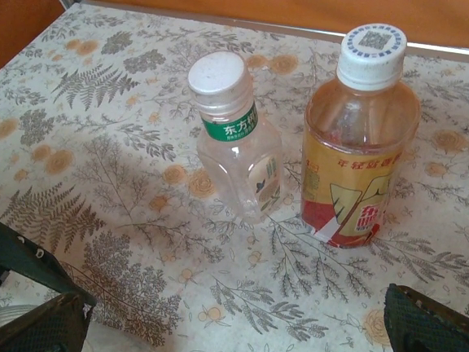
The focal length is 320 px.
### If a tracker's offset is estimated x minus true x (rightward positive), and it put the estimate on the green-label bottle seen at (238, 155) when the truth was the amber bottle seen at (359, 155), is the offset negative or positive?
Negative.

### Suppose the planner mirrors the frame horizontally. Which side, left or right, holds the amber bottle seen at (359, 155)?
Left.

